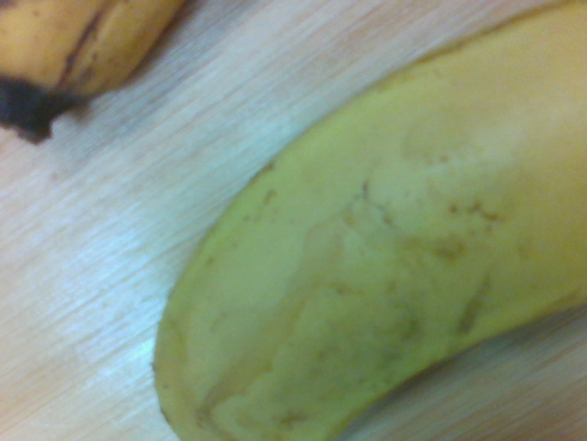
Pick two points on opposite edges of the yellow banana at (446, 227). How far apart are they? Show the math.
Actual span ~ 3.5 cm
Endpoints: (367, 91), (506, 331)
Apparent span = sqrt((506 - 367)**2 + (331 - 91)**2) = 277 px
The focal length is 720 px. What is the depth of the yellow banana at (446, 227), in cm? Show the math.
Depth = focal length * actual span / apparent span = 720 * 3.5 / 277 = 9.1 cm
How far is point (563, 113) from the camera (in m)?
0.080
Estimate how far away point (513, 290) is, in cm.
8.8
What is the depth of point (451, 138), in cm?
8.2
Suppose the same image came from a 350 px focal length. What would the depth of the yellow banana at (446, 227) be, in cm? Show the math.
Depth = focal length * actual span / apparent span = 350 * 3.5 / 277 = 4.4 cm
